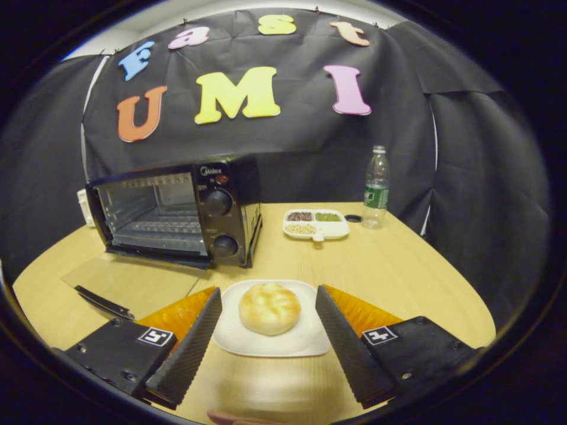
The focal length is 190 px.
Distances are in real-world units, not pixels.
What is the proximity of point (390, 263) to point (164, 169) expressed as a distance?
0.406m

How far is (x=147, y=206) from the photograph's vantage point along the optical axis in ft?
1.302

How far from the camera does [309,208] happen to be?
554 millimetres

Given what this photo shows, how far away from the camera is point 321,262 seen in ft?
1.025

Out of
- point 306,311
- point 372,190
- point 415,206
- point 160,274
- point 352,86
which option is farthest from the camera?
point 415,206

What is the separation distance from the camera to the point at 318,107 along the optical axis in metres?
0.614

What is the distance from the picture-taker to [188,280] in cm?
26.4

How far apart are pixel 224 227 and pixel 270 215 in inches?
10.25

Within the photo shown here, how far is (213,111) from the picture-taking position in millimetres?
620

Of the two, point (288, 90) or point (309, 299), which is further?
point (288, 90)

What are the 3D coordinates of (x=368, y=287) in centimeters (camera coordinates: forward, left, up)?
(24.3, -13.1, -12.6)

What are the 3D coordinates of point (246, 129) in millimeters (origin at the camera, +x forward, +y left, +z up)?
(650, 135, 363)

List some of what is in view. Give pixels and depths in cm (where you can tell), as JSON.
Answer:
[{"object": "water bottle", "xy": [376, 186]}, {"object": "white plate", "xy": [247, 339], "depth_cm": 15.5}, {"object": "divided snack dish", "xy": [314, 224], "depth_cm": 42.8}, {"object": "round bun", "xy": [269, 307], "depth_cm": 16.9}, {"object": "black electric oven", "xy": [176, 210], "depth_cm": 43.9}]

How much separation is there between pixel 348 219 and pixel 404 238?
0.163 meters

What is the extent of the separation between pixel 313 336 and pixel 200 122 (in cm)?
82.7

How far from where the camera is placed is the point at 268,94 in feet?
1.985

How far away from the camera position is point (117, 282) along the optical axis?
0.721ft
